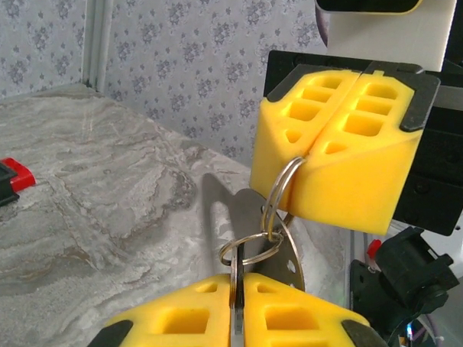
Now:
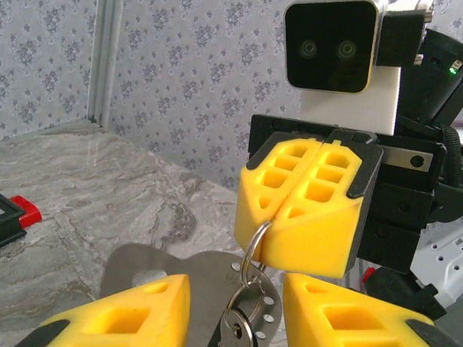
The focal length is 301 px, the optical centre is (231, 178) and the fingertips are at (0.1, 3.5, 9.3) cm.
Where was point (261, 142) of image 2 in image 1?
[282, 77]
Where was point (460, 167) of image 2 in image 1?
out of view
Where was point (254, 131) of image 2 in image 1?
[272, 69]
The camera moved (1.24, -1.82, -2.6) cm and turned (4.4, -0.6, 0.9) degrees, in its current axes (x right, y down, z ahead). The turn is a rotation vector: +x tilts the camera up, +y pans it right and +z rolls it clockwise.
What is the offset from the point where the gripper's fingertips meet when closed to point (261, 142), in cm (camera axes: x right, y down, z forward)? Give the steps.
Match in image 1: (282, 77)
Lens distortion: small
With the camera's turn undone = (282, 77) rotated by (-4.4, 0.6, -0.9) degrees = (283, 101)
Disparity in y = 101 - 142 = -41 px
Pixels from centre = 101 - 178 = -77 px
Depth = (focal length * move down - pixels from centre * move ahead) / disparity = (301 * (-1.82) - (-77) * (-2.6)) / (-41) = (-547.82 - 200.2) / (-41) = -748.02 / (-41) = 18.2 cm
Right of the camera = (x - centre x) * depth / focal length = (261 - 231) * 18.2 / 301 = 1.8 cm
Down from the camera = (y - centre y) * depth / focal length = (142 - 178) * 18.2 / 301 = -2.2 cm
From the fingertips = (right, down, depth) - fingertips = (1.8, -2.2, 18.2) - (0.1, 3.5, 9.3) = (1.7, -5.7, 8.9) cm
Is that point where the fingertips would close? no
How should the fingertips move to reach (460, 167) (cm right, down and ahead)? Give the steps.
Match in image 1: out of view, so can't triangulate
Estimated depth: about 23.1 cm
Right of the camera: about 17.8 cm
Down from the camera: about -0.9 cm
From the fingertips = (right, down, depth) - fingertips = (17.8, -0.9, 23.1) - (0.1, 3.5, 9.3) = (17.7, -4.4, 13.8) cm
Is that point where the fingertips would close? no
